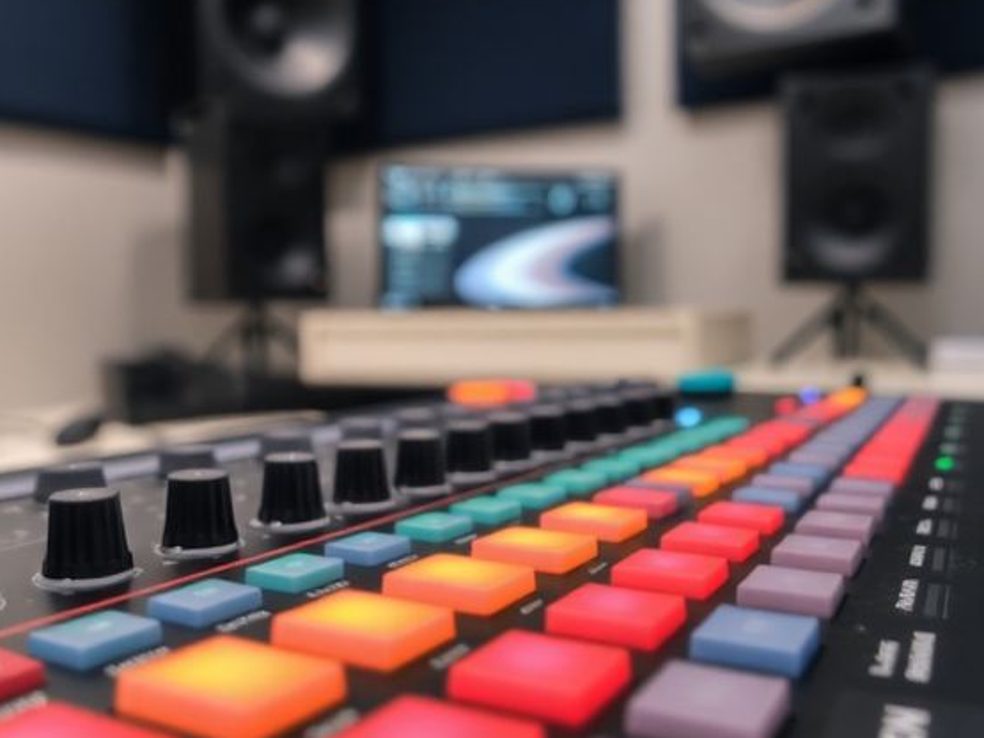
camera range to the computer monitor: 2.24 m.
